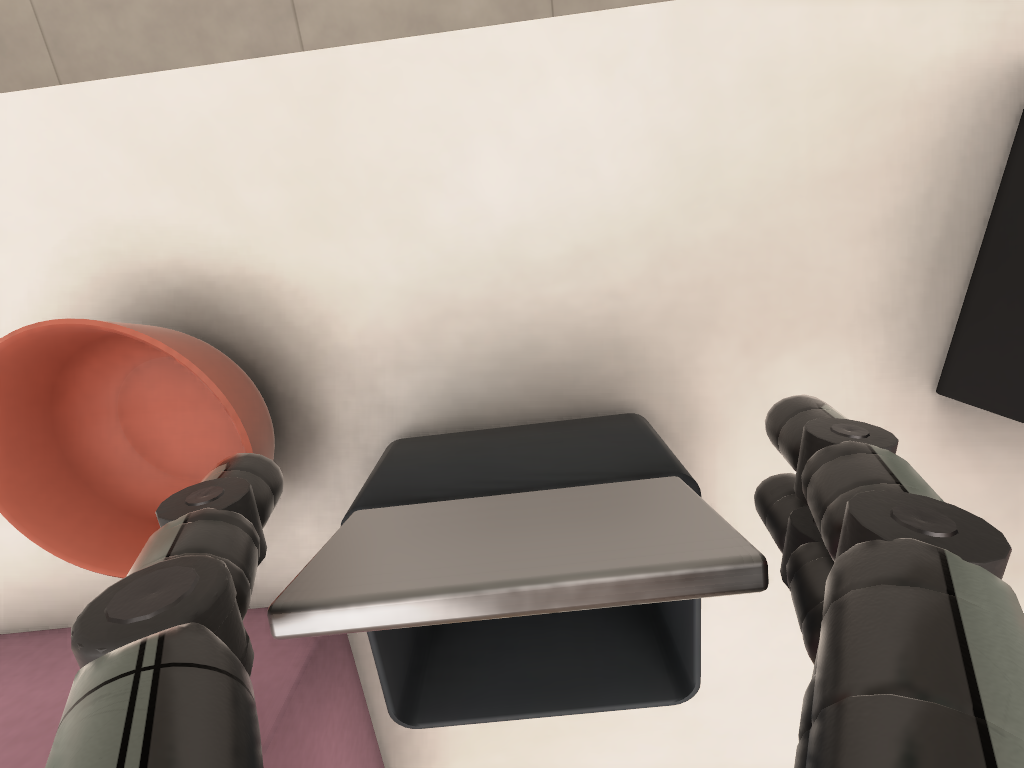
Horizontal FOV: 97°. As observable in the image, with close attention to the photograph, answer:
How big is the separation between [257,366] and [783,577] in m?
0.20

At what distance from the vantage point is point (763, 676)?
0.25 metres

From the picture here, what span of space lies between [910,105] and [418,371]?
0.21m

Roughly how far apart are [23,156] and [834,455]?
0.917 ft

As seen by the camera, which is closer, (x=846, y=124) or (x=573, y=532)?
(x=573, y=532)

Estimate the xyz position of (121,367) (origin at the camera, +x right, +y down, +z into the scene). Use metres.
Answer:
(-0.160, -0.007, 0.185)

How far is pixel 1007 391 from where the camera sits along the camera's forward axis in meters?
0.17

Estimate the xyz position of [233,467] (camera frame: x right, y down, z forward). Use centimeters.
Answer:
(-7.2, 2.2, 11.7)

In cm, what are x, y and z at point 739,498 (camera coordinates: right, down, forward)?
(10.8, 5.5, 21.5)

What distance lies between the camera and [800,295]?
0.615 ft

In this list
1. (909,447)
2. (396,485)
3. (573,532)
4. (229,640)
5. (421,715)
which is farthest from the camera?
(909,447)

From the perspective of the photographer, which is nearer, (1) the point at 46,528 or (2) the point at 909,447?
(1) the point at 46,528

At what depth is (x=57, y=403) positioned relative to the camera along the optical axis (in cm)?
17.8

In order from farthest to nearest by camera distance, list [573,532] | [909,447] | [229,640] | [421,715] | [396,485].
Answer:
[909,447], [421,715], [396,485], [573,532], [229,640]

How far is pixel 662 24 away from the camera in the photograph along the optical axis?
16.0cm

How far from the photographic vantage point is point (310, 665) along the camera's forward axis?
197 millimetres

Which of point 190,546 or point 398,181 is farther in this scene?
point 398,181

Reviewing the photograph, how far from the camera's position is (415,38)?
16.1 centimetres

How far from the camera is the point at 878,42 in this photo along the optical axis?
16.2 centimetres

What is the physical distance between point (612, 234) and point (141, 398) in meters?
0.21

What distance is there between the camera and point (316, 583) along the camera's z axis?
0.317 feet

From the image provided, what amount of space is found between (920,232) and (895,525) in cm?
17.9

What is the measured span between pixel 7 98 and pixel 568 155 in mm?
207
